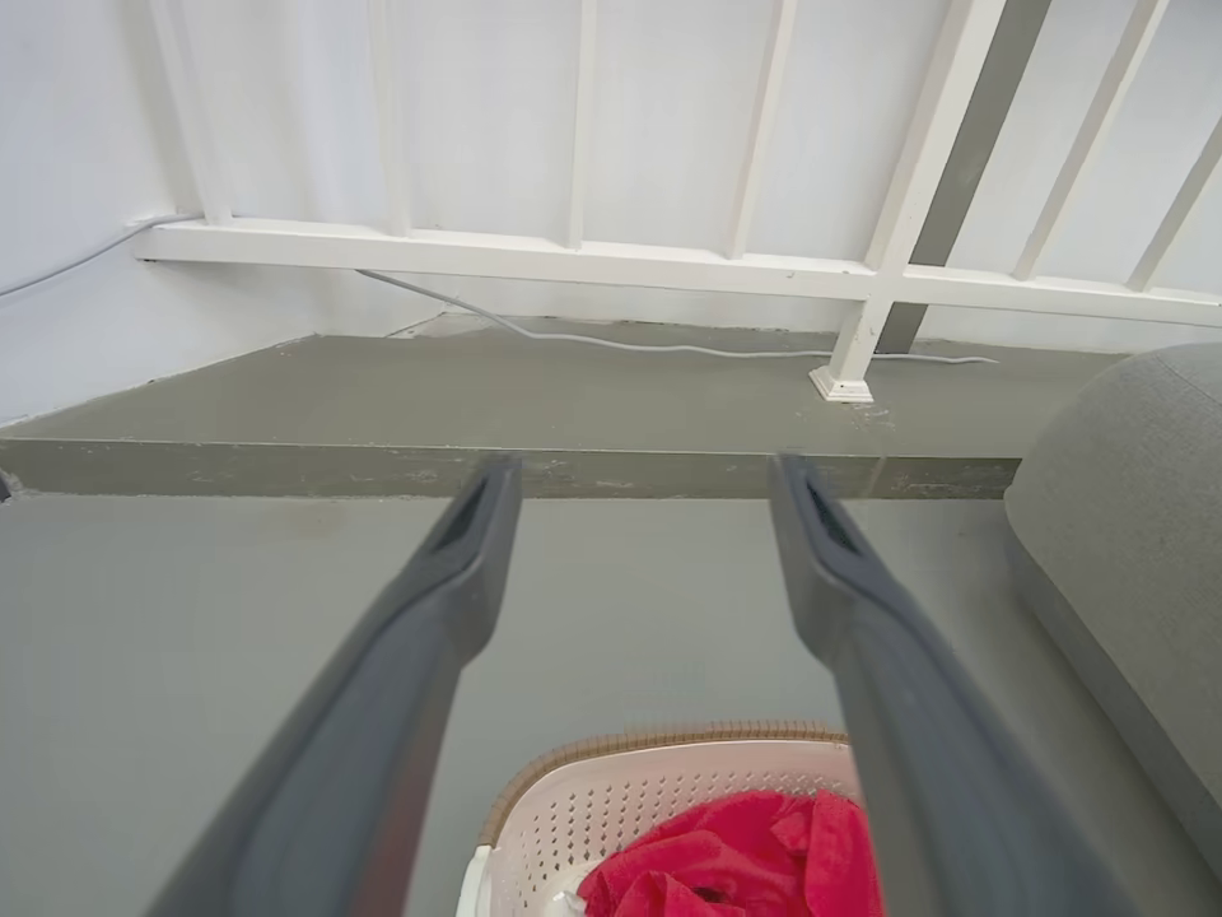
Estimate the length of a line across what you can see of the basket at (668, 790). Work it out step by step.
Physical span ≈ 23.6 cm
Edge pixels: (466, 871), (826, 728)
Apparent span = sqrt((826 - 466)^2 + (871 - 728)^2) = 387 px
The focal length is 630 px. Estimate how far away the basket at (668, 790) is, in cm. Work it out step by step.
Distance = focal length * physical span / apparent span = 630 * 23.6 / 387 = 38.4 cm
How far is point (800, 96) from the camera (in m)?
0.871
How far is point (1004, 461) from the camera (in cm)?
80.9
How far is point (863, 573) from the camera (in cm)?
8.0
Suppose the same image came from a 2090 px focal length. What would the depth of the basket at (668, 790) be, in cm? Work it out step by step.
Distance = focal length * physical span / apparent span = 2090 * 23.6 / 387 = 127.5 cm
